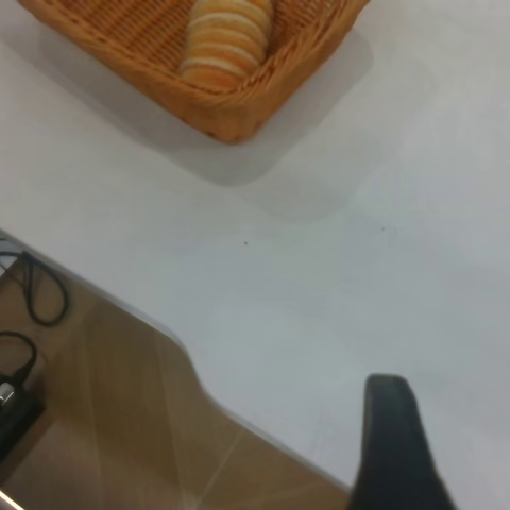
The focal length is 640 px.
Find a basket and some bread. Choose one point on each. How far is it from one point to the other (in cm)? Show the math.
Basket: pixel (134, 36), depth ≈ 54.3 cm
Bread: pixel (227, 31), depth ≈ 48.7 cm
Gap across the image ≈ 8.3 cm
Depth gap = 54.3 - 48.7 = 5.6 cm
Distance = sqrt(gap across the image^2 + depth gap^2) = sqrt(8.3^2 + 5.6^2) = 10.0 cm
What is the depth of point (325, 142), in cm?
51.3
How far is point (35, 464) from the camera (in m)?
1.278
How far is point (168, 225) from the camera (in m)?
0.474
